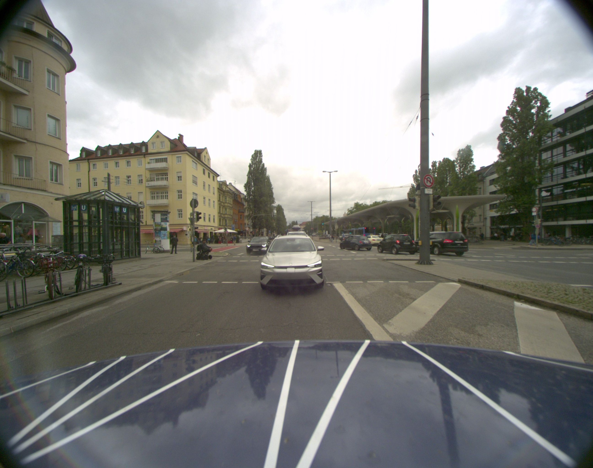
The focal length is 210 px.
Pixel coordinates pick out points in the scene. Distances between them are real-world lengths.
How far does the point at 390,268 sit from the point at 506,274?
4100 millimetres

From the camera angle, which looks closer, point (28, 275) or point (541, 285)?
point (541, 285)

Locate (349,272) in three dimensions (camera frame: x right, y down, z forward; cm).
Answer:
(218, 153, 876)

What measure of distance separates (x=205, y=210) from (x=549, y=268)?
50.2 metres

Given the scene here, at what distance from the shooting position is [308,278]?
16.5 ft

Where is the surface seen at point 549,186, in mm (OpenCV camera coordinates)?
(46067, -9191, 38135)

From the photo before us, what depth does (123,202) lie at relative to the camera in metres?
12.3

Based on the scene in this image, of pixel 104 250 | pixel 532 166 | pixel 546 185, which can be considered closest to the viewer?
pixel 104 250

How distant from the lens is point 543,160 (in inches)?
1373

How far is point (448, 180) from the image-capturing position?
6275cm

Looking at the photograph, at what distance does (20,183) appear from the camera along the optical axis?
15.6m

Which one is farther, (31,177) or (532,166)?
(532,166)

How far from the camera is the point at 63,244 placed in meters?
10.8

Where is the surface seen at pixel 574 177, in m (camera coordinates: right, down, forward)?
(44.88, -9.48, 33.82)

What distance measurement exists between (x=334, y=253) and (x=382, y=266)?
26.0ft

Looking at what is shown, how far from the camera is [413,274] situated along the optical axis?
795 centimetres

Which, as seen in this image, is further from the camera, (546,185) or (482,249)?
(546,185)

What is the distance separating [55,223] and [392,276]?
25.3m

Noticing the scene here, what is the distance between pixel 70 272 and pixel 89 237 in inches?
426

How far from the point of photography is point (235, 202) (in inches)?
2812

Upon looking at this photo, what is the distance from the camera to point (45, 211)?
54.2 feet

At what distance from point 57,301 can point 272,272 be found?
198 inches

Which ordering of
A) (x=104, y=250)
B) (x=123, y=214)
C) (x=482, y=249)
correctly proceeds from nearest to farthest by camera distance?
(x=104, y=250), (x=123, y=214), (x=482, y=249)
